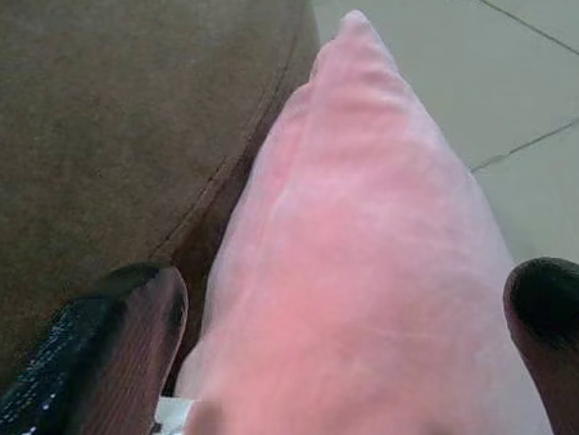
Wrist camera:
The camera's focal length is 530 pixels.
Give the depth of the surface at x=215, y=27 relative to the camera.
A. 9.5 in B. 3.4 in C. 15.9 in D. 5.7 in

A.

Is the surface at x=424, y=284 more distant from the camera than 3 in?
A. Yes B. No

A.

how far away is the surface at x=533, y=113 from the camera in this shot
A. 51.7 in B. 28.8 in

B.

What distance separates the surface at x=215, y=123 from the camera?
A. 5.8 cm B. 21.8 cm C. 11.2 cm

B.

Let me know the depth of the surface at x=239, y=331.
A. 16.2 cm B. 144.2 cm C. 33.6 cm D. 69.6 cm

A.

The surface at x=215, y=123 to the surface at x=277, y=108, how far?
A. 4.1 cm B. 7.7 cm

A.

